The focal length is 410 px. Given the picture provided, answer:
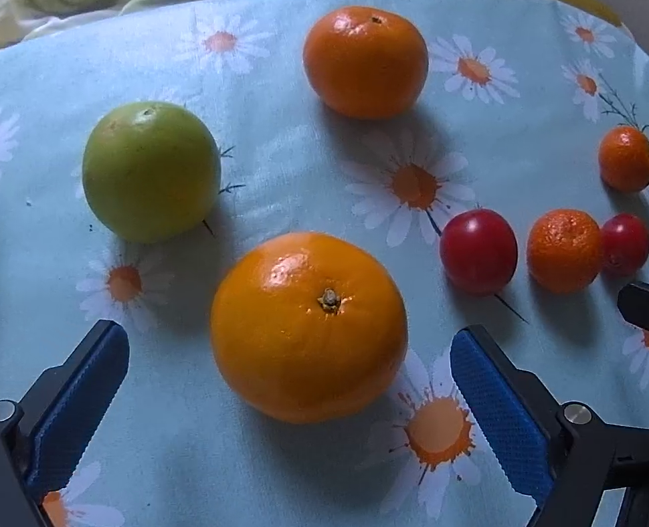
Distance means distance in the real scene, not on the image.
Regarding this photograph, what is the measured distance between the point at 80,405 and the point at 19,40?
623mm

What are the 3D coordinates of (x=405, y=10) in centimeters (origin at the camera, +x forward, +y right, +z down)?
(22.7, 5.6, -16.1)

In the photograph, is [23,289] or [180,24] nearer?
[23,289]

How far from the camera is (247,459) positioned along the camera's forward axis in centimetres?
13.1

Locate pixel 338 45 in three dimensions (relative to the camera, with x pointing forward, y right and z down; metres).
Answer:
(0.152, 0.007, -0.089)

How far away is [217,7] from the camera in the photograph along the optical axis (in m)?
0.210

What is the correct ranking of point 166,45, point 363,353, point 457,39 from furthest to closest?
point 457,39, point 166,45, point 363,353

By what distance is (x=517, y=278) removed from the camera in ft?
0.546

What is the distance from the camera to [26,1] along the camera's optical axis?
40.6 cm

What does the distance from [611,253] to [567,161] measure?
2.43 inches

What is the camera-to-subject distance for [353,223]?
0.549 feet

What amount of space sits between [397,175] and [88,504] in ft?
0.611

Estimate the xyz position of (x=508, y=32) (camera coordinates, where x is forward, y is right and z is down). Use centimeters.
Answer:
(23.3, 13.3, -15.5)

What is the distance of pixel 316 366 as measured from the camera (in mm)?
101

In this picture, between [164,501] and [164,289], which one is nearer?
[164,501]

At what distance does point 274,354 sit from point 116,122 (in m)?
0.094

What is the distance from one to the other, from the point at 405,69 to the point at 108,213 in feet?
0.426

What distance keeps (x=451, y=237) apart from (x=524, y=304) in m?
0.050

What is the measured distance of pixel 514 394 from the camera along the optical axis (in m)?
0.084

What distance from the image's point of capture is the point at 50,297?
0.460 feet

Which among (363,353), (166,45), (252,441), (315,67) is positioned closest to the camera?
(363,353)

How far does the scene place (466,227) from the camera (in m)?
0.146
